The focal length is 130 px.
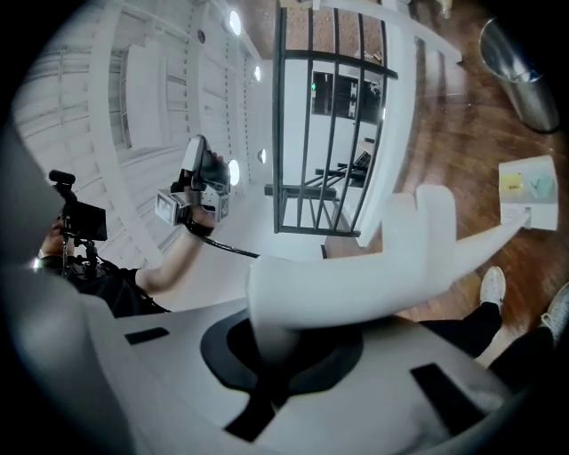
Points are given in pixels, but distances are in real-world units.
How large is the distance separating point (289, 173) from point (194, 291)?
486.6 centimetres

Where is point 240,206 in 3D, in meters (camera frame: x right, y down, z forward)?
(-1.414, -0.567, 4.130)

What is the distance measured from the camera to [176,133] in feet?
5.745

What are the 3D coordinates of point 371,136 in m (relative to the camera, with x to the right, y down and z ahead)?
(3.211, -3.285, 3.967)

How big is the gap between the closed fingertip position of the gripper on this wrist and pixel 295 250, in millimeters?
2851

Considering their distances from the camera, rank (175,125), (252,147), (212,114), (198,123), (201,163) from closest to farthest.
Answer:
(201,163) → (175,125) → (198,123) → (212,114) → (252,147)

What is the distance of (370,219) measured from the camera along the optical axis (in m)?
1.083

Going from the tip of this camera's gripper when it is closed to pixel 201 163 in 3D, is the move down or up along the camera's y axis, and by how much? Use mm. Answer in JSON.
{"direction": "up", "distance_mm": 181}

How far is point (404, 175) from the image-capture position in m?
0.745

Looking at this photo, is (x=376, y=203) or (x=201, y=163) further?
(x=376, y=203)

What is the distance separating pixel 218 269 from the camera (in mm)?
2342

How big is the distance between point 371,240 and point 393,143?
2.866ft

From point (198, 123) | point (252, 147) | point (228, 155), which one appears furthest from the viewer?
point (252, 147)

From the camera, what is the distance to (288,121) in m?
4.189

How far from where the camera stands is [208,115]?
2.436 metres

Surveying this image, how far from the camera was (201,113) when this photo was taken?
6.163 ft

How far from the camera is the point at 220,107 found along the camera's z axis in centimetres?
276.5

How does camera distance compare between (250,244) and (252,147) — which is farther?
(252,147)

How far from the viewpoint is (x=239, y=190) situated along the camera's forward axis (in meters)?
4.829

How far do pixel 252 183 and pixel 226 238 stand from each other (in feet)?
11.381

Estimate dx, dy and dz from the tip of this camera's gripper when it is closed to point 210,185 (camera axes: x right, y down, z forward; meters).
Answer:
(-0.157, -0.139, 0.160)

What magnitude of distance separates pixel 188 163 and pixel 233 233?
314.0 cm

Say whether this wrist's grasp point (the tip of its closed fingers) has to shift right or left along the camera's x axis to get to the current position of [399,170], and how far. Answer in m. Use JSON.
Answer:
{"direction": "right", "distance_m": 0.860}

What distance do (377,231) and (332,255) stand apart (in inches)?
56.77

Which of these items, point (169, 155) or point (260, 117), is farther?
point (260, 117)

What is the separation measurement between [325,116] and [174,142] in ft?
15.762

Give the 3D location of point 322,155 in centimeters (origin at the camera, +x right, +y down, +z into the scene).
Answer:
(136.1, -253.5, 449.4)
